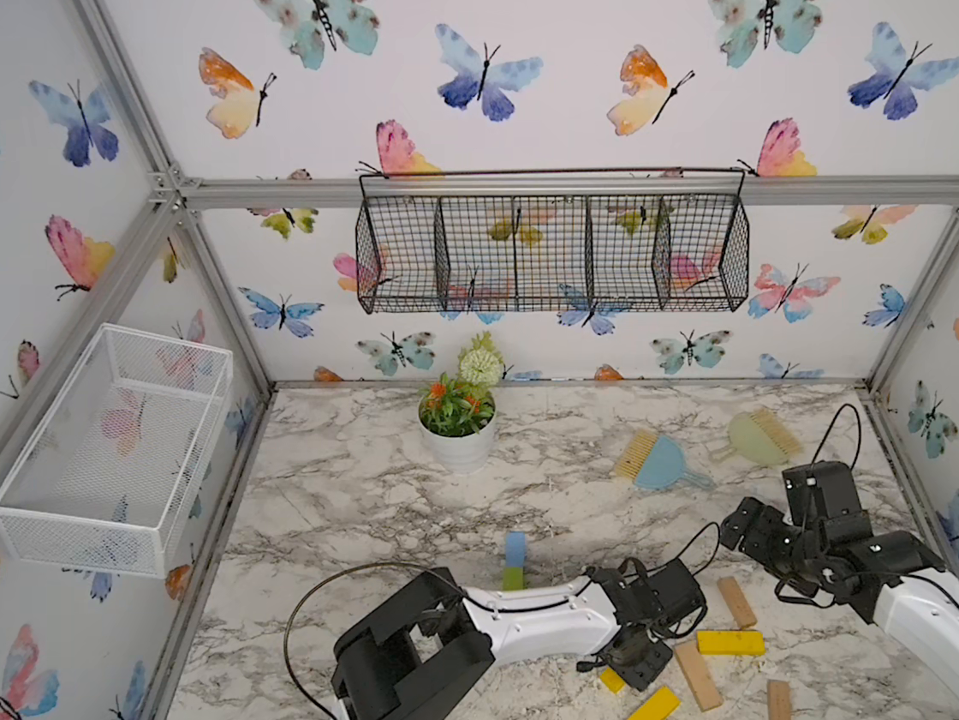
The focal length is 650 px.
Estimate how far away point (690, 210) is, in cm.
95.8
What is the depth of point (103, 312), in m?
0.766
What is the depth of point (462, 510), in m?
1.061
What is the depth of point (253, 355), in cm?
119.5
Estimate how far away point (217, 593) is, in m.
0.972
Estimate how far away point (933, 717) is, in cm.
84.9
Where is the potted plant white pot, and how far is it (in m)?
(457, 414), 0.976 m
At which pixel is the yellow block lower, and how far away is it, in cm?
(647, 717), 84.4 cm
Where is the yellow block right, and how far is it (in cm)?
(710, 640), 90.8 cm
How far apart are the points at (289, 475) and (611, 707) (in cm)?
64.7
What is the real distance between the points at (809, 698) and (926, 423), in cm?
56.0
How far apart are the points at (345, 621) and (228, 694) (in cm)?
17.3
